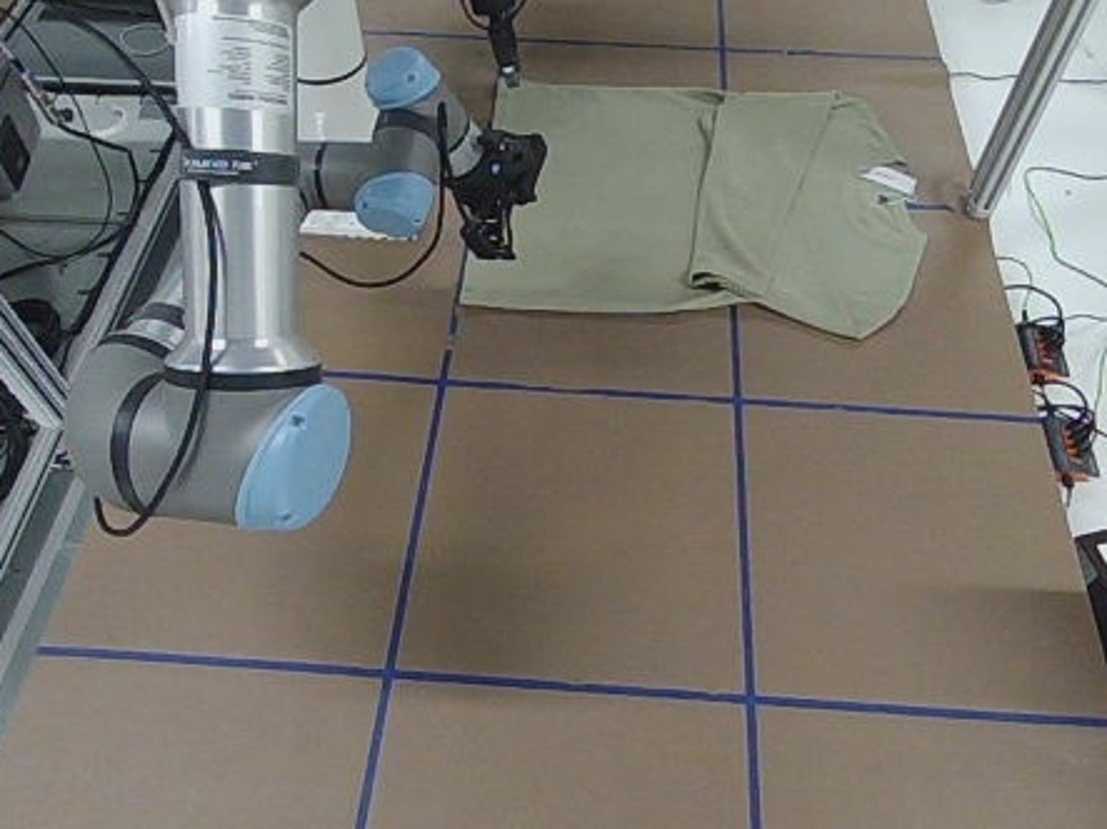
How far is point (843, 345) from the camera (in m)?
1.291
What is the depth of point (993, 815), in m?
0.937
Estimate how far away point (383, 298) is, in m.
1.339
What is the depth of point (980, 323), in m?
1.313
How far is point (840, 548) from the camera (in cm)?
111.3
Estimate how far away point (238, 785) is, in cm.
95.5
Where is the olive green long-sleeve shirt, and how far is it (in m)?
(798, 203), 1.453 m
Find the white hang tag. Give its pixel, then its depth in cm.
(880, 173), 148.7 cm
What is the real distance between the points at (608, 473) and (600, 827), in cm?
41.9
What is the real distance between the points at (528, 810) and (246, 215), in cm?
64.0
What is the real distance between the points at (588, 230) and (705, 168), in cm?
23.4
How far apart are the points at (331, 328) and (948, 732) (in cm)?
93.1
